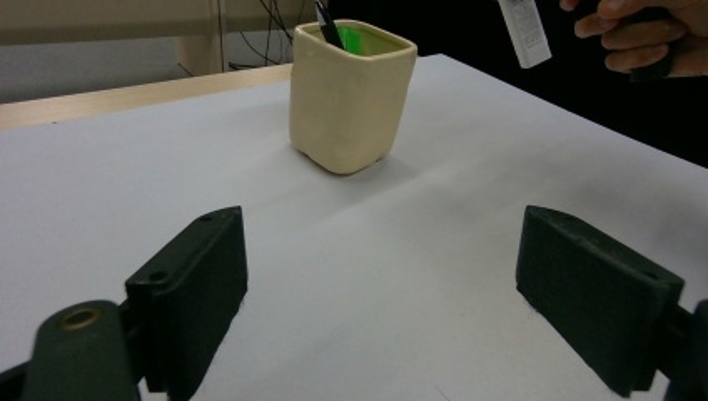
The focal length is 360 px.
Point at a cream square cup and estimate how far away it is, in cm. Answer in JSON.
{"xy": [351, 96], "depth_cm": 27.4}
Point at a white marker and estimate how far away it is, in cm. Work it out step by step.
Location: (525, 30)
Edges: (509, 36), (541, 25)
Span in pixels = √((541 - 509)² + (36 - 25)²) = 34 px
Actual span ≈ 2.6 cm
Depth = focal length · actual span / span in pixels = 360 · 2.6 / 34 = 27.5 cm
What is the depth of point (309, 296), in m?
0.23
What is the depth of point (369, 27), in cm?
31.9
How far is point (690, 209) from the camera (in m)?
0.39
